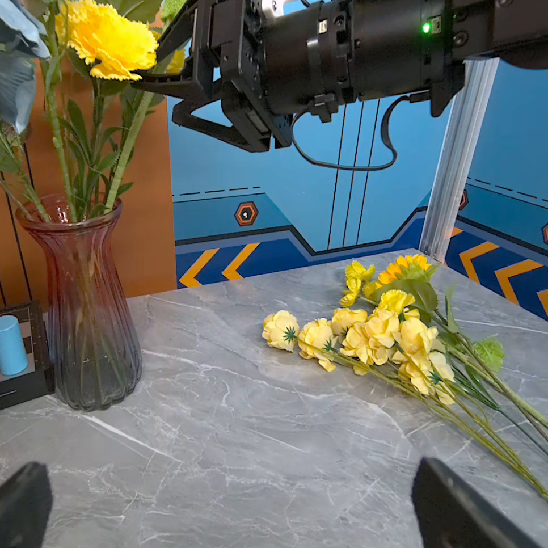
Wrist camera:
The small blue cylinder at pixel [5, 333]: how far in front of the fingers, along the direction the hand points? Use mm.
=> 274 millimetres
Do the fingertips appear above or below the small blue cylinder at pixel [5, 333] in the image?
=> below
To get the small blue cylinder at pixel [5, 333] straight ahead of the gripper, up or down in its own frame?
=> down
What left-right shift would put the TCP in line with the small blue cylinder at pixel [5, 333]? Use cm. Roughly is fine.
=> left: 25 centimetres
